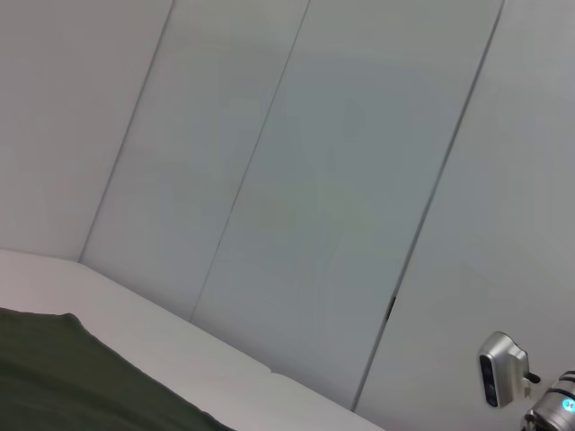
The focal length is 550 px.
Q1. What's the depth to the surface at x=248, y=94, in cm?
A1. approximately 112.7 centimeters

Q2. What's the distance from my viewpoint to the surface at x=348, y=50, in cm?
A2. approximately 104.7 centimeters

Q3. Compute the depth of the surface at x=89, y=274 in camera coordinates. In cm, please.
A3. approximately 114.6 centimeters

Q4. How far apart are the surface at x=313, y=167 and the surface at x=248, y=94 in real space, point to point, in cm?
A4. approximately 22.3 centimeters

